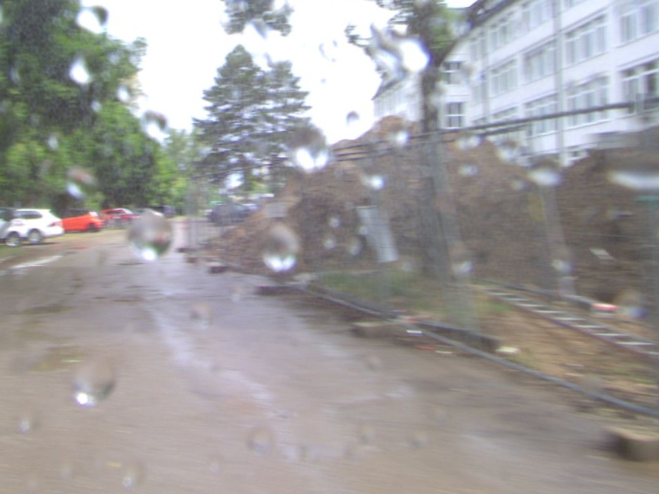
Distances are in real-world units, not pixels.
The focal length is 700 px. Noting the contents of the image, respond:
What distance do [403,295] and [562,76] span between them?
158 ft

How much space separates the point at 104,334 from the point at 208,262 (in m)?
8.78

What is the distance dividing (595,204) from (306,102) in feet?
193

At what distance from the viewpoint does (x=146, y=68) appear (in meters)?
21.8

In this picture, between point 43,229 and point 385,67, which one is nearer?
point 385,67

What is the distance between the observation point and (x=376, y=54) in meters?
13.9

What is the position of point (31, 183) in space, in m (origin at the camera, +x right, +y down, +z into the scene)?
(-16.26, -3.31, 36.14)

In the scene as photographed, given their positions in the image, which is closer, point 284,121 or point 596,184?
point 596,184

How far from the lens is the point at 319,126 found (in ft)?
222

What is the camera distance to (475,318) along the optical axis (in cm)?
738

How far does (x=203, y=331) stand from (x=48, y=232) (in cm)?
2210

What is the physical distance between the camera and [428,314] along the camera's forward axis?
26.0 ft

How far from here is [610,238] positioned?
1058 centimetres

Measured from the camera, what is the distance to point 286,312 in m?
9.18

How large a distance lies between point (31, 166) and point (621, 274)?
32.6 meters

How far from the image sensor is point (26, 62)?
51.2 ft

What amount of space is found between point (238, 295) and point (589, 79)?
44626mm

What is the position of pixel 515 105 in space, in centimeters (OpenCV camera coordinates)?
(1502, -1135, 6110)

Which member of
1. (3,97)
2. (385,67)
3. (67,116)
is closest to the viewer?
(385,67)

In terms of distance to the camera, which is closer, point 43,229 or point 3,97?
point 3,97

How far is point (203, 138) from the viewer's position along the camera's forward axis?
70115 millimetres

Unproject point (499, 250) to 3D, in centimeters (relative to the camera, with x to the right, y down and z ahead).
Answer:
(271, 5, 1218)

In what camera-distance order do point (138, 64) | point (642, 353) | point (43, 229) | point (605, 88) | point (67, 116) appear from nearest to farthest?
point (642, 353)
point (67, 116)
point (138, 64)
point (43, 229)
point (605, 88)
